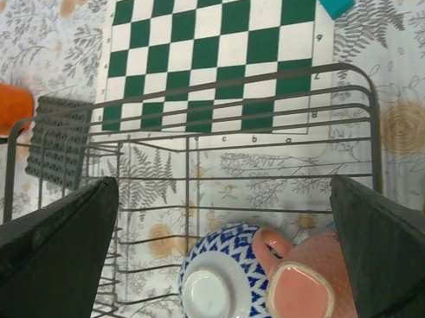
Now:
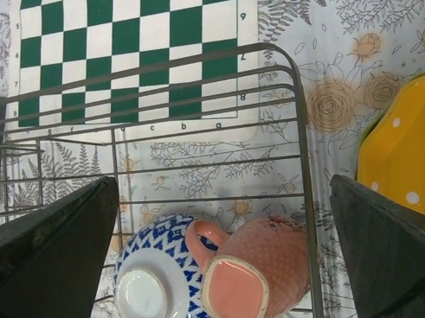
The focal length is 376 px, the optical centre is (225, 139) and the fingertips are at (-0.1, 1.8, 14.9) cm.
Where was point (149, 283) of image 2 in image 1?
[214, 284]
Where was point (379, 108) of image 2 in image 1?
out of view
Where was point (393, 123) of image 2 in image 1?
out of view
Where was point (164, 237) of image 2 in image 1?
[231, 242]
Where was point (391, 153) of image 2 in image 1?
out of view
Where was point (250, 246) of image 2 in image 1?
[317, 257]
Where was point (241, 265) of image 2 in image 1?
[309, 273]
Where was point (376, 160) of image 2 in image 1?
out of view
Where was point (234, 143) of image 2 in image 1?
[302, 159]
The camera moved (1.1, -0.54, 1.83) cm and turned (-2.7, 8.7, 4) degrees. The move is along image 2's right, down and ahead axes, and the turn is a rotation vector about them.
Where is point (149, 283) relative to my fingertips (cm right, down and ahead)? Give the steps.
Same point in image 1: (214, 284)
Lens distortion: small, but there's too little parallax to triangulate reliably
Depth ≈ 28.3 cm
Right of the camera ≈ -5.8 cm
Down from the camera ≈ 11.0 cm
From the fingertips = (right, down, depth) - fingertips = (-5.8, 11.0, 28.3) - (-0.1, 1.8, 14.9) = (-5.7, 9.2, 13.4) cm
Would closing now pinch that exact spot? no
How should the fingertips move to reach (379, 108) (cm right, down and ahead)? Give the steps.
Same point in image 1: out of view, so can't triangulate
Depth ≈ 29.4 cm
Right of the camera ≈ 12.2 cm
Down from the camera ≈ -2.4 cm
From the fingertips = (right, down, depth) - fingertips = (12.2, -2.4, 29.4) - (-0.1, 1.8, 14.9) = (12.3, -4.2, 14.5) cm
Would closing now pinch that exact spot? no
